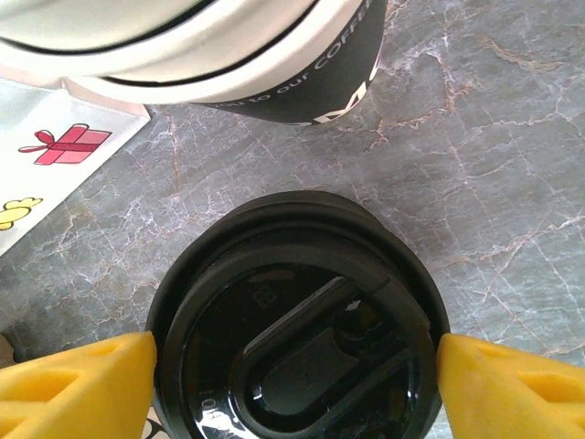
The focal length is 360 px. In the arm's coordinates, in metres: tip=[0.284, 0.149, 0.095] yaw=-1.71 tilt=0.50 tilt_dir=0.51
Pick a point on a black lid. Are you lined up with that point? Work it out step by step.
Black lid: pixel (297, 320)
Where the gripper would land: (297, 351)
Gap right in the picture: about 0.003 m
Gap up in the picture: about 0.010 m
Picture right, in the arm's axes = (cos(yaw), sin(yaw)) = (cos(-1.71), sin(-1.71)) = (-0.139, -0.990)
Picture up, in the arm's axes = (-sin(yaw), cos(yaw)) = (0.990, -0.139)
Move = gap right * picture right + gap up * picture up = 0.003 * (-0.139, -0.990) + 0.010 * (0.990, -0.139) = (0.009, -0.004) m
New position = tip + move = (0.284, 0.149) + (0.009, -0.004) = (0.293, 0.145) m
Distance to move = sqrt(0.009^2 + (-0.004)^2) = 0.010 m
Lined up (within 0.02 m)? 0.010 < 0.02, so yes
